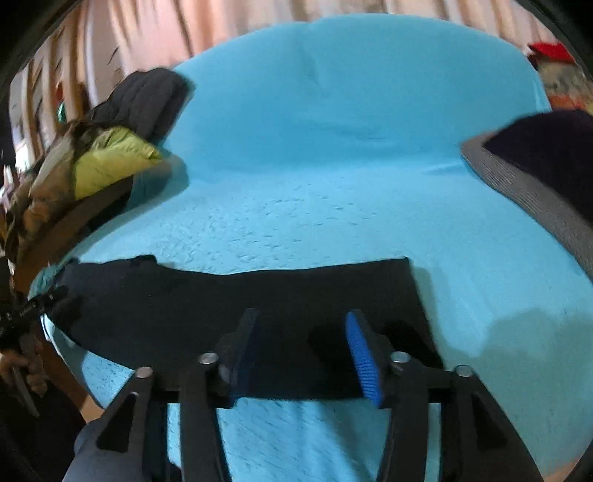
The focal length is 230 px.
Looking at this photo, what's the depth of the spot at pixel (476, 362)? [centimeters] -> 11.4 cm
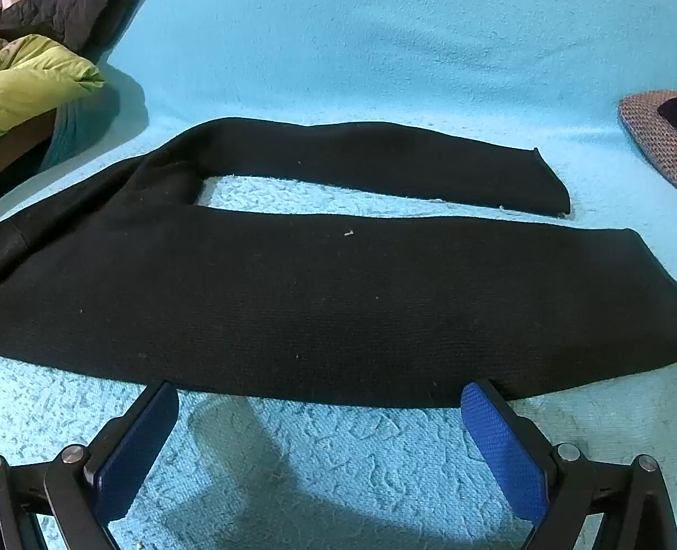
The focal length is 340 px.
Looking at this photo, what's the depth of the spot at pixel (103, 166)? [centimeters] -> 37.5 cm
